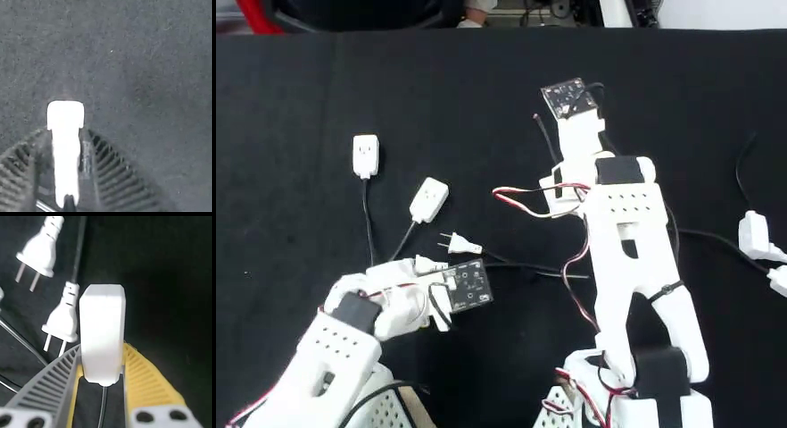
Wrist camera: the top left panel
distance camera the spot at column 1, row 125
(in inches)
7.6 in
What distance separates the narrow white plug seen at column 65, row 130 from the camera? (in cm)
12.4 cm
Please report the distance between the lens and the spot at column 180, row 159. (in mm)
210 mm
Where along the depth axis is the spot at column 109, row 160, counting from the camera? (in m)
0.108 m
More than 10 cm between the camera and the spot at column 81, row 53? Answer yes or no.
Yes
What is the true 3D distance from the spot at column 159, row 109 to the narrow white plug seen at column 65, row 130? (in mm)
96 mm
